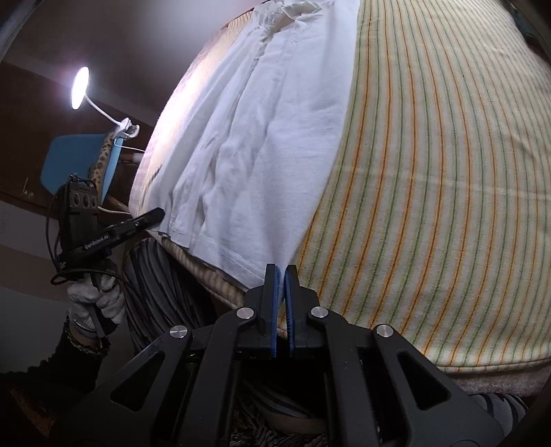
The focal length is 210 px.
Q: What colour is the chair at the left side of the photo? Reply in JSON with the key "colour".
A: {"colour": "blue"}
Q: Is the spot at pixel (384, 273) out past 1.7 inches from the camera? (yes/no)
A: Yes
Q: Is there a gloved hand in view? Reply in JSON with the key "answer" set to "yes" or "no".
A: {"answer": "yes"}
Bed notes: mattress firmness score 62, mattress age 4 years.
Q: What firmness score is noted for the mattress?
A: The mattress has a noted firmness score of 62.
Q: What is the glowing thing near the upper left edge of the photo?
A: It is a lamp with a bright white light.
